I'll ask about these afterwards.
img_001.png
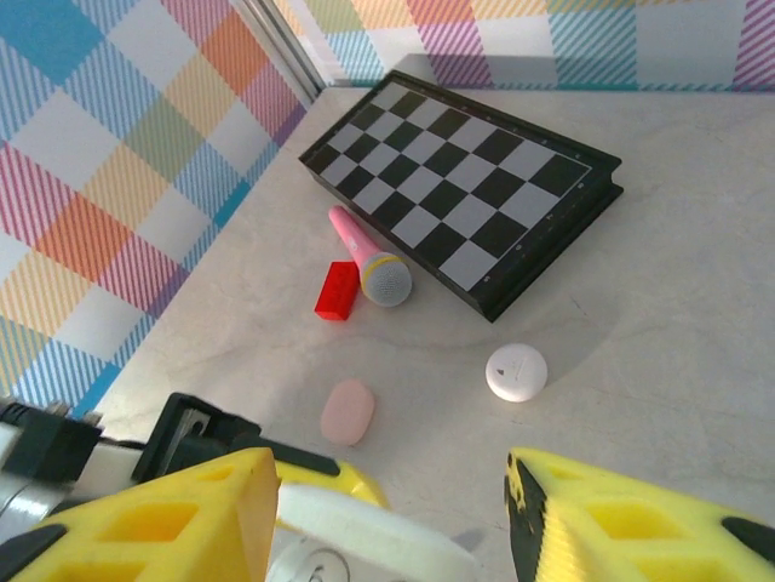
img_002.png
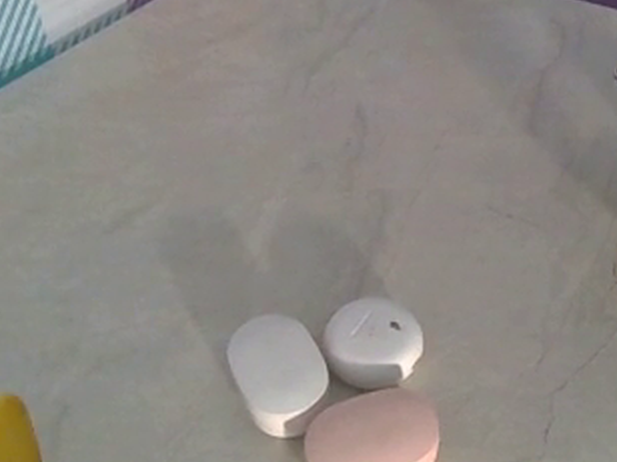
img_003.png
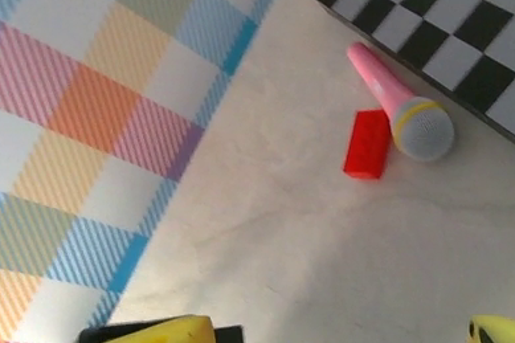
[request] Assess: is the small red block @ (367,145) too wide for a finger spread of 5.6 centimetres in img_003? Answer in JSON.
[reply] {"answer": false}
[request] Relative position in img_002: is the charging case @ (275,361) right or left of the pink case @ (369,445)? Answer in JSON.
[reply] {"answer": "left"}
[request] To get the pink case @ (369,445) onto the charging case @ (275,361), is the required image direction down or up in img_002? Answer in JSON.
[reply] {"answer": "up"}
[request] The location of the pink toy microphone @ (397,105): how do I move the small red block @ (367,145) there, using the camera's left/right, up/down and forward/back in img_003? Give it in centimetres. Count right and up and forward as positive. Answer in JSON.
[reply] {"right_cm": 2.5, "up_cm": 3.5, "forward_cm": -2.7}
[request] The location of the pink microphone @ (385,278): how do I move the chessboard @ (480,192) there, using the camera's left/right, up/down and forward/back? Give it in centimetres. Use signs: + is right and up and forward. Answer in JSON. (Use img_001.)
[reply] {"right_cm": -9.3, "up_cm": -8.4, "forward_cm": -0.1}
